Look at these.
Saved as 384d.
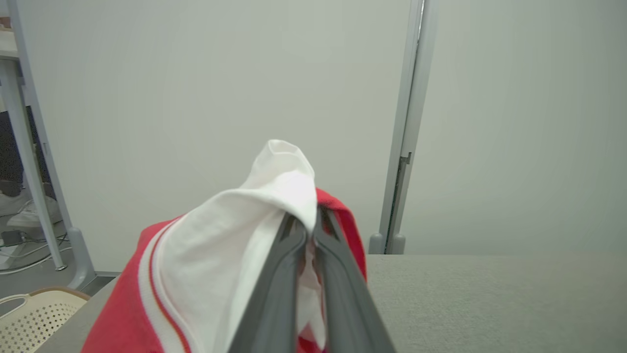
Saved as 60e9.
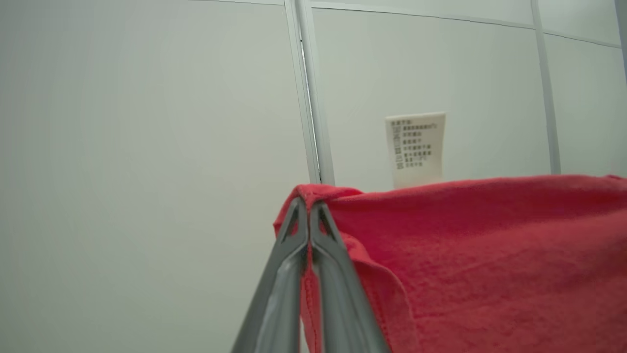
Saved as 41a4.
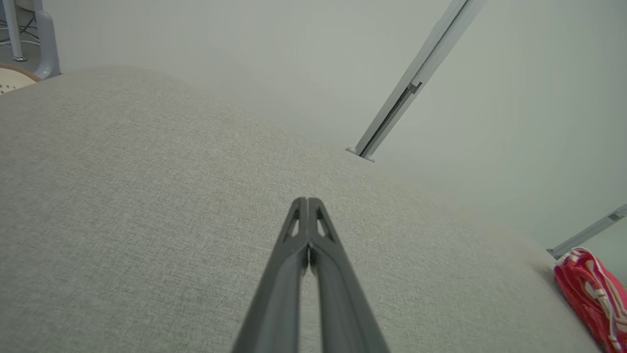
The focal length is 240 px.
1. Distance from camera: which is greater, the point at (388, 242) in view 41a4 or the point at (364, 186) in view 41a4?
The point at (364, 186) in view 41a4.
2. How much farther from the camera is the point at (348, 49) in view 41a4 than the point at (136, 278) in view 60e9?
11.0 centimeters.
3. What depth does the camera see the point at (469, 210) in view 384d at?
74.7 centimeters.
